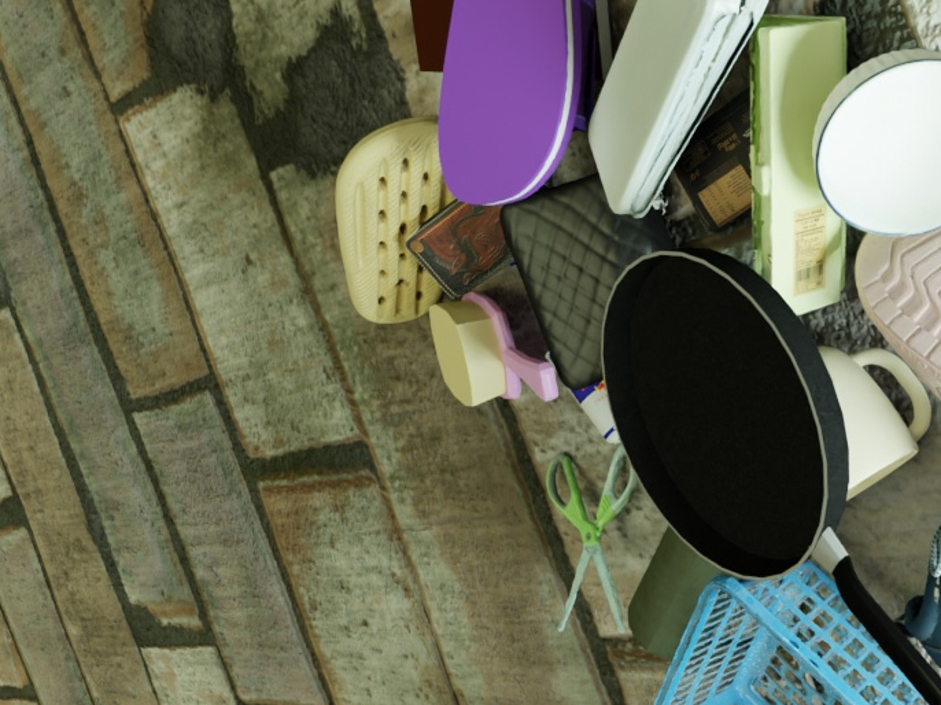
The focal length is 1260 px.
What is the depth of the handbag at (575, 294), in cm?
96.9
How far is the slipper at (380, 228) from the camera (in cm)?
108.3
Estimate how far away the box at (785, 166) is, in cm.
82.1
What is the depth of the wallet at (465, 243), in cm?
103.5
